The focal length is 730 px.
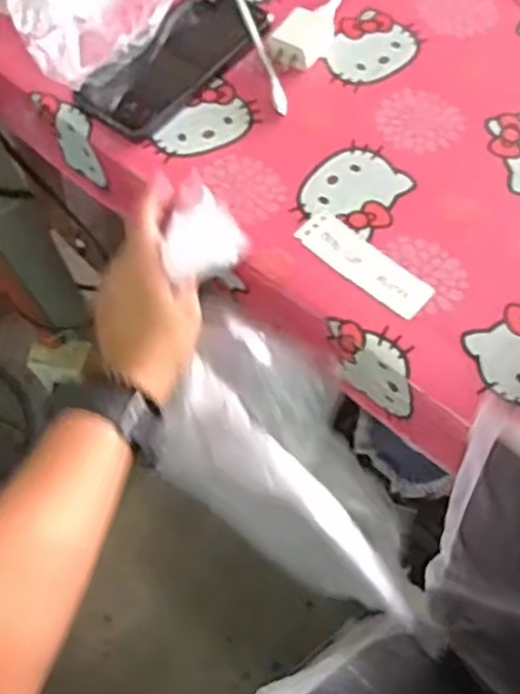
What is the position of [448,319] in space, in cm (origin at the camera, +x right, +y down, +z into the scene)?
(12.9, -1.7, 48.5)

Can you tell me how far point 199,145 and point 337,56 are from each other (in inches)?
5.41

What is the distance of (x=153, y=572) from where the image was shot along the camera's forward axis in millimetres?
1267

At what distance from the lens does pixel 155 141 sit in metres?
0.590

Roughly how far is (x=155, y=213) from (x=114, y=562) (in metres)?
0.897

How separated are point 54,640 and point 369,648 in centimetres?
17.6

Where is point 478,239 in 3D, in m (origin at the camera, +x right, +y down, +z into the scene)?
(0.157, -0.074, 0.515)

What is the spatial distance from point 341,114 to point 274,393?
0.238m

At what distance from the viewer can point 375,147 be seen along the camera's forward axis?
1.864ft

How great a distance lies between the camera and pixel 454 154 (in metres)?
0.555

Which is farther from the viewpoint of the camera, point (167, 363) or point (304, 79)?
point (304, 79)

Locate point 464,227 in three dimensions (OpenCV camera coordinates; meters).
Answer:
(0.149, -0.083, 0.521)

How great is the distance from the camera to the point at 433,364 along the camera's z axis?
47.0 centimetres

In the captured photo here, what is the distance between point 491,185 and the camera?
537 millimetres

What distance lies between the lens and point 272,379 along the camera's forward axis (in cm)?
49.1

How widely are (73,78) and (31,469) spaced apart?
32.9 centimetres

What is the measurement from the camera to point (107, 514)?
1.428 ft

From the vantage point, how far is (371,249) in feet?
1.706

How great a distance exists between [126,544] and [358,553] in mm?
917

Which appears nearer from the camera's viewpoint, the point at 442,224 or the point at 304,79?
the point at 442,224
